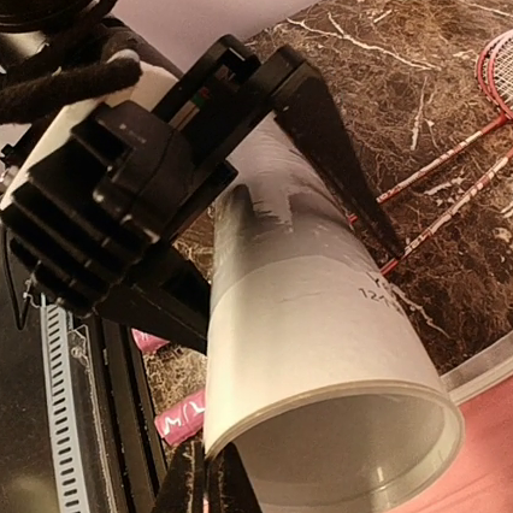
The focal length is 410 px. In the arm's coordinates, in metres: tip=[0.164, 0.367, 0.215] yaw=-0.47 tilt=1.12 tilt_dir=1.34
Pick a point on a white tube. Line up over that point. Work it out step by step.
White tube: pixel (305, 366)
Spot straight below the gripper: (251, 468)
Offset right in the image ≈ 0.029 m
Offset up in the image ≈ 0.017 m
Image right, in the arm's axes = (cos(yaw), sin(yaw)) = (cos(-0.47), sin(-0.47)) = (0.892, -0.453)
Image up, in the arm's axes = (-sin(yaw), cos(yaw)) = (0.453, 0.892)
Move = offset right × image right + offset up × image up = 0.029 × (0.892, -0.453) + 0.017 × (0.453, 0.892) = (0.034, 0.002) m
Goal = tip + move = (0.164, 0.367) + (0.034, 0.002) = (0.198, 0.369) m
Distance to move = √(0.034² + 0.002²) = 0.034 m
Already lined up (within 0.02 m)? 0.034 ≥ 0.02, so no
